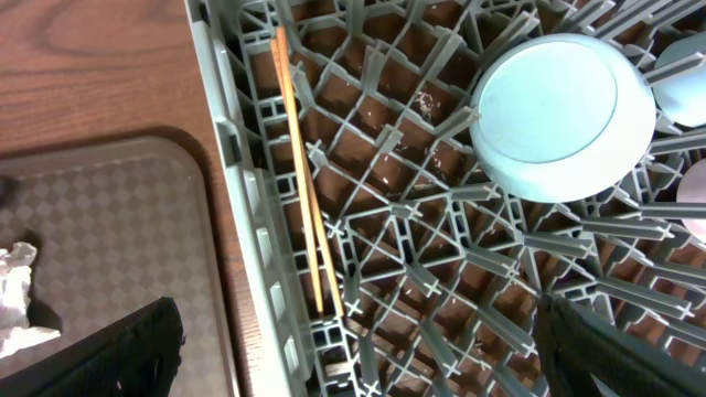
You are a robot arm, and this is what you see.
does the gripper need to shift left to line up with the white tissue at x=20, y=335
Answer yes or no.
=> Yes.
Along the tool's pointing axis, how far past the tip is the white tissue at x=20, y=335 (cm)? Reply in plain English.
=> Along the gripper's pointing direction, the white tissue at x=20, y=335 lies ahead of the fingertips by 15 cm.
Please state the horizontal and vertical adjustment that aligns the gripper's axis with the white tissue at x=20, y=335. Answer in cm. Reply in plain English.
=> In the gripper frame, pointing the fingers straight at the white tissue at x=20, y=335 calls for a shift of 28 cm to the left and 16 cm down.
